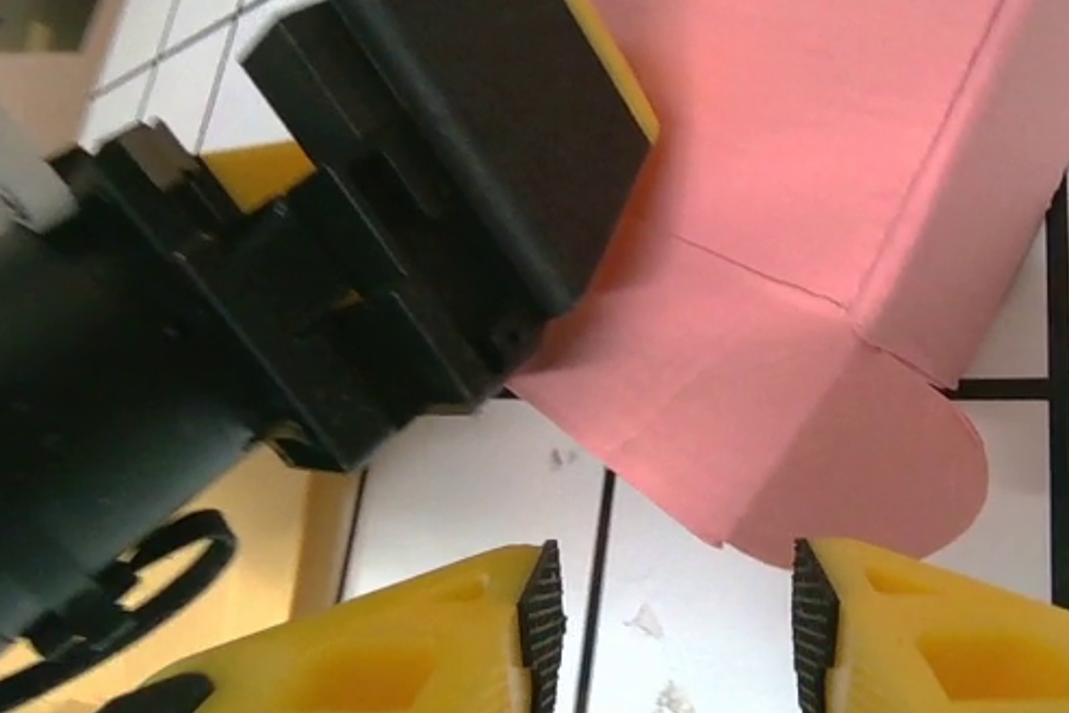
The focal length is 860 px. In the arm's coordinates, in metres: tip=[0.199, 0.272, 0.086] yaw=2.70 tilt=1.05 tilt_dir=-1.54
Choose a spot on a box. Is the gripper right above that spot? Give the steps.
Box: pixel (833, 46)
Going straight down, the gripper lands at: (952, 607)
Gap right in the picture: about 0.011 m, ignoring height (the point only appears left of the landing spot because of the viewpoint)
Gap up in the picture: about 0.087 m
Picture right, in the arm's axes = (cos(yaw), sin(yaw)) = (cos(2.70), sin(2.70)) = (-0.904, 0.427)
Picture up, in the arm's axes = (-sin(yaw), cos(yaw)) = (-0.427, -0.904)
Move = gap right * picture right + gap up * picture up = 0.011 * (-0.904, 0.427) + 0.087 * (-0.427, -0.904) = (-0.047, -0.074) m
Goal = tip + move = (0.199, 0.272) + (-0.047, -0.074) = (0.152, 0.198) m
Distance to move = sqrt((-0.047)^2 + (-0.074)^2) = 0.088 m
Lined up (within 0.02 m)? 0.088 >= 0.02, so no
